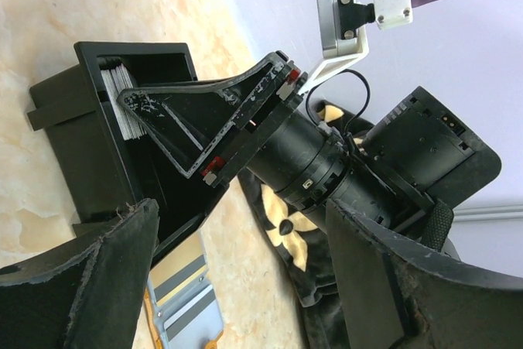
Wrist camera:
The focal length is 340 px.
Pick whichever of the grey-blue card located at [195, 314] and the golden card located at [174, 268] is closer to the fingertips.
A. the grey-blue card
B. the golden card

B.

